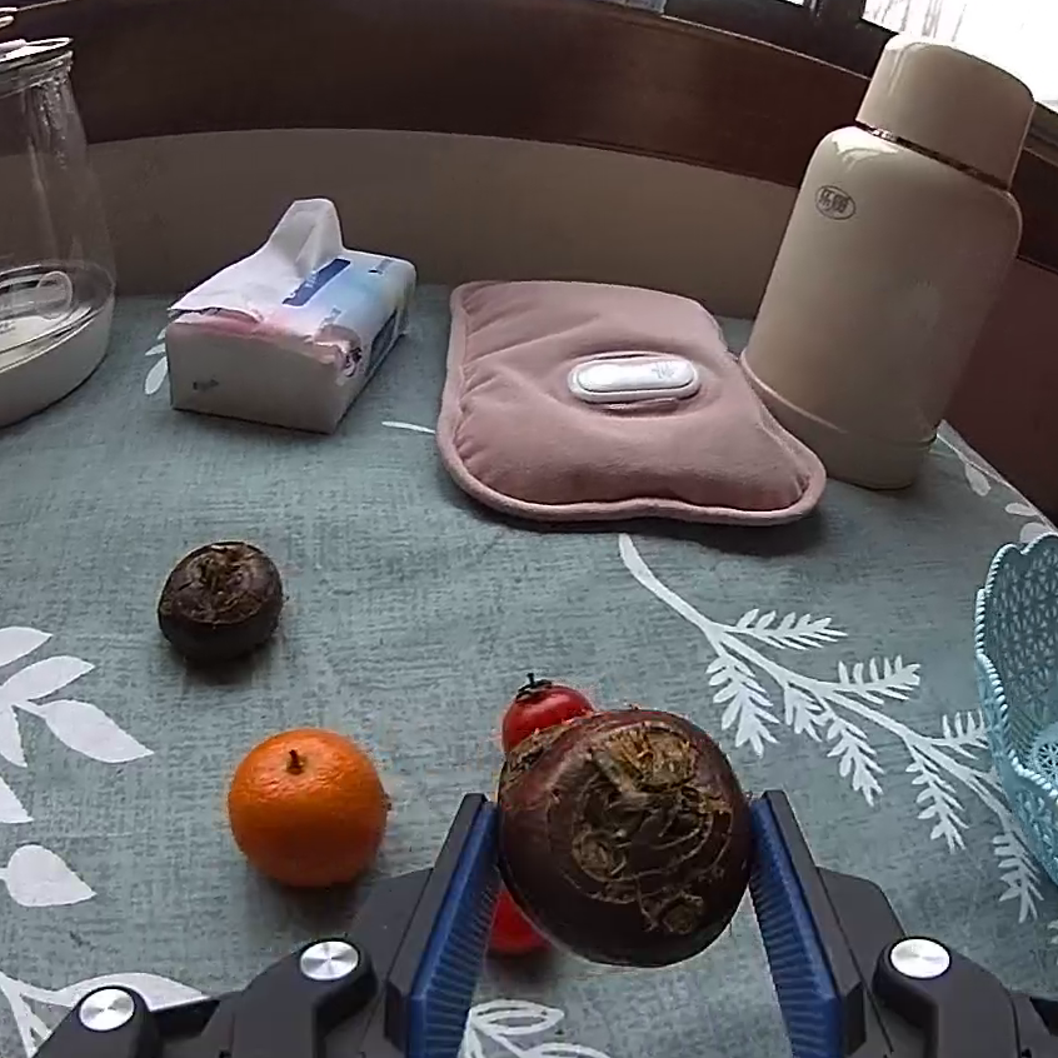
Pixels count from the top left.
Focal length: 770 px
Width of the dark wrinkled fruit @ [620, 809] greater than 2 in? No
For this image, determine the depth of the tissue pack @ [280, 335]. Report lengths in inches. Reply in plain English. The tissue pack @ [280, 335] sits 11.8 in from the camera.
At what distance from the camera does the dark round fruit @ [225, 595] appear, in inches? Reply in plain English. The distance from the camera to the dark round fruit @ [225, 595] is 8.5 in.
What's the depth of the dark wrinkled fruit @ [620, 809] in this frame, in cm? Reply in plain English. Relative to the camera, the dark wrinkled fruit @ [620, 809] sits at a depth of 10.8 cm.
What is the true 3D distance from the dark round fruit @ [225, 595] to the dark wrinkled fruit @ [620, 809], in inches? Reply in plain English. Going straight from the dark round fruit @ [225, 595] to the dark wrinkled fruit @ [620, 809] covers 6.5 in.
